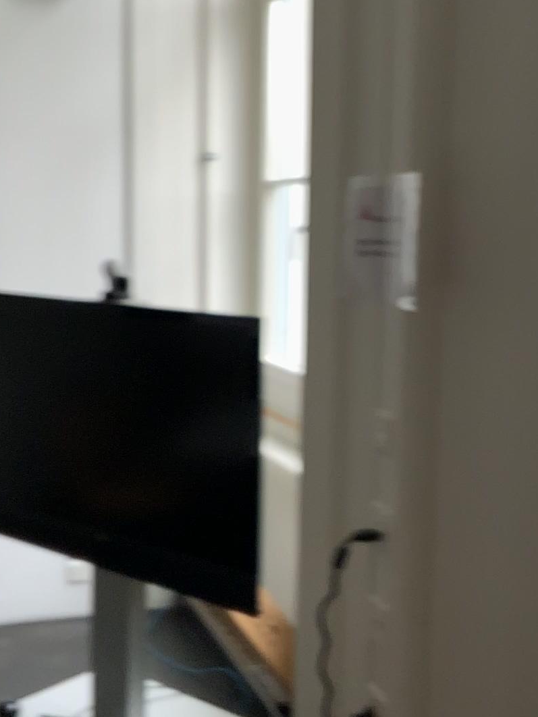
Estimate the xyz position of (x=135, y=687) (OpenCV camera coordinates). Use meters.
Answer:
(-0.44, 1.10, 3.66)

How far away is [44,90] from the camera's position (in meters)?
4.27

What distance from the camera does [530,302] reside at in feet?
5.55

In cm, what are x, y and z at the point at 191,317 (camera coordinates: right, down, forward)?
(-23, -12, 318)

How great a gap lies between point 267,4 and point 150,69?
1.89ft

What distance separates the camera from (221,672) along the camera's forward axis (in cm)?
393

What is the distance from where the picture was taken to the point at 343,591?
2.47 m

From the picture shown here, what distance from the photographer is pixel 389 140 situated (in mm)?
2215

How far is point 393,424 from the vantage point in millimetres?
2075

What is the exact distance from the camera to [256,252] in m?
4.61

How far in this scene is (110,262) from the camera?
4.40 metres

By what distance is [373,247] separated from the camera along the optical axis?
220cm

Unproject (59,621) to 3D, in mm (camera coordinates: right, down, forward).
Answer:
(-842, 1060, 4409)
